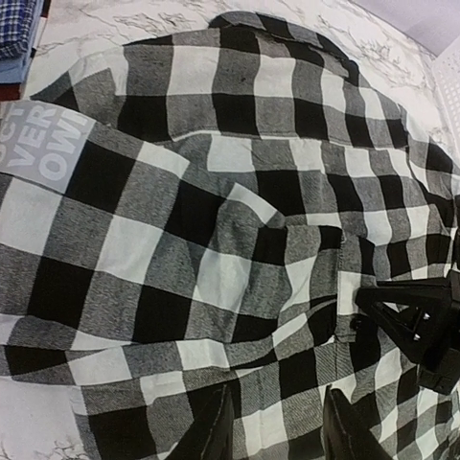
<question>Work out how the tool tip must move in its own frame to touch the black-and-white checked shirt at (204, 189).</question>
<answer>2.0 inches left, 0.9 inches up and 6.2 inches forward</answer>
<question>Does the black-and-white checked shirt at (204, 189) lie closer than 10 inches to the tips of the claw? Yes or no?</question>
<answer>Yes</answer>
